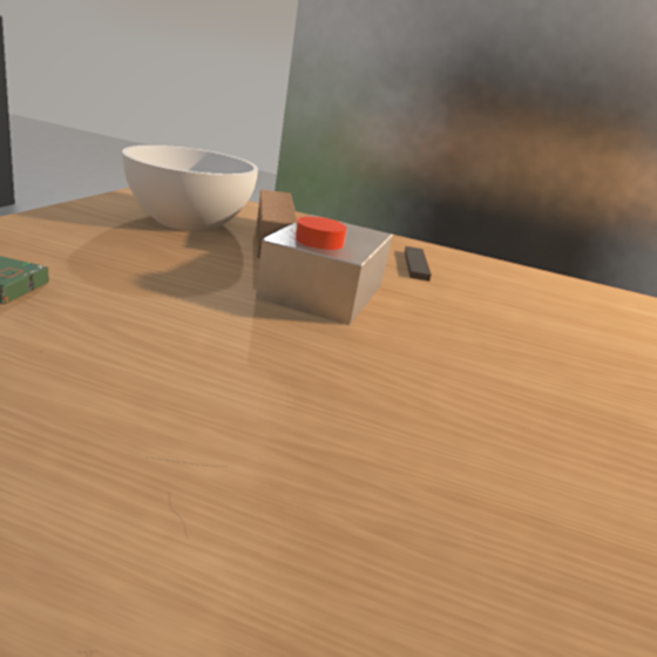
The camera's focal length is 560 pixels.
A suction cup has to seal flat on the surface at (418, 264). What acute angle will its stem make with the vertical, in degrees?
0
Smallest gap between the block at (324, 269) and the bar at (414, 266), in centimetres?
3.1
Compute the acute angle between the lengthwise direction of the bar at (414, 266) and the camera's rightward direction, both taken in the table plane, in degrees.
87
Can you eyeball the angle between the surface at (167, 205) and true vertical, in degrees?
29
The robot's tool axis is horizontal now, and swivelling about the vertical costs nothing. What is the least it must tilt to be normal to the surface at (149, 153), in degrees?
4
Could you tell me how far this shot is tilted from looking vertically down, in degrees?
65
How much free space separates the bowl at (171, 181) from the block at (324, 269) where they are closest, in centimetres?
5.9
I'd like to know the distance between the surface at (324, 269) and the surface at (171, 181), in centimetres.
13.9
